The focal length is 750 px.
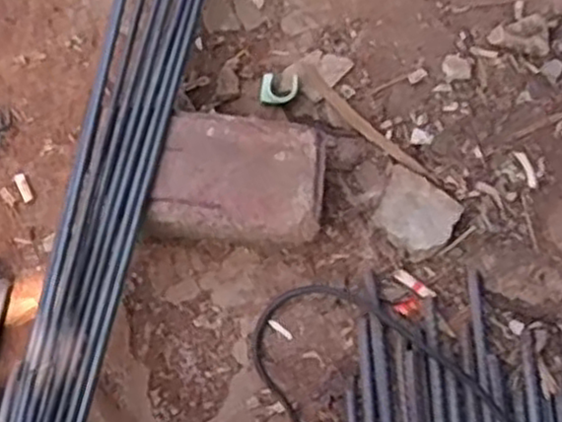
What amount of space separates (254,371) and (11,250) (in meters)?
0.23

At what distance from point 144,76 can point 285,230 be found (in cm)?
17.5

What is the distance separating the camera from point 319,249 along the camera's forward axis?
0.64m

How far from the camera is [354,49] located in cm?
70.1

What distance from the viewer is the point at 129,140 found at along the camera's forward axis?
0.59 m

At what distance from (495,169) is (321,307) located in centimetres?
19.4

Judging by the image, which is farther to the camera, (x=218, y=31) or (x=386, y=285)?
(x=218, y=31)

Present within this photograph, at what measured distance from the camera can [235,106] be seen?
2.249ft

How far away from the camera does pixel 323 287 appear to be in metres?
0.62

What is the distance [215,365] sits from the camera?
60.8cm

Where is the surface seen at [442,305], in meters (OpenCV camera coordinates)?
(0.130, 0.077, 0.625)

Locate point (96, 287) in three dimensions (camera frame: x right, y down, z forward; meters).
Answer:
(-0.140, 0.058, 0.557)

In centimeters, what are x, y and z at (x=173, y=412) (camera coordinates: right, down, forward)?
(-8.6, 16.0, 59.0)

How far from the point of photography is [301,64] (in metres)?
0.69

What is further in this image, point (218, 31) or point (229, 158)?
point (218, 31)

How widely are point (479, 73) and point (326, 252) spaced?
216 millimetres

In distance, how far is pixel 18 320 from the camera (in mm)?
610

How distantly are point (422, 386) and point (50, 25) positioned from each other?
465 millimetres

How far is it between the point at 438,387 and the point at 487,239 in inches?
5.32

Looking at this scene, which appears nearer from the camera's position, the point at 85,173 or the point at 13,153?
the point at 85,173

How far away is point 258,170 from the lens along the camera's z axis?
60.3 centimetres
